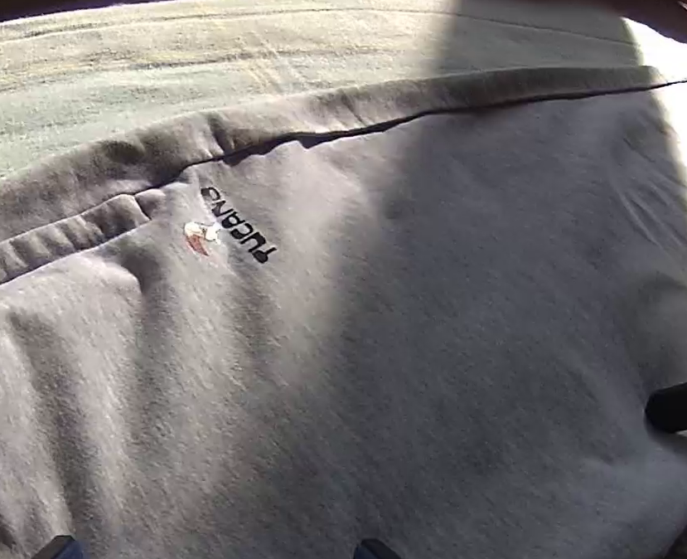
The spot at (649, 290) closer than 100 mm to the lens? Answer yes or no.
No.

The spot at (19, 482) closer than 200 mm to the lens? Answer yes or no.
Yes.

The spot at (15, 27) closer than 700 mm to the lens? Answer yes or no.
Yes.

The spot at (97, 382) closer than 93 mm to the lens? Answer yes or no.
No.

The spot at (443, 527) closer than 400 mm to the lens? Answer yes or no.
Yes.

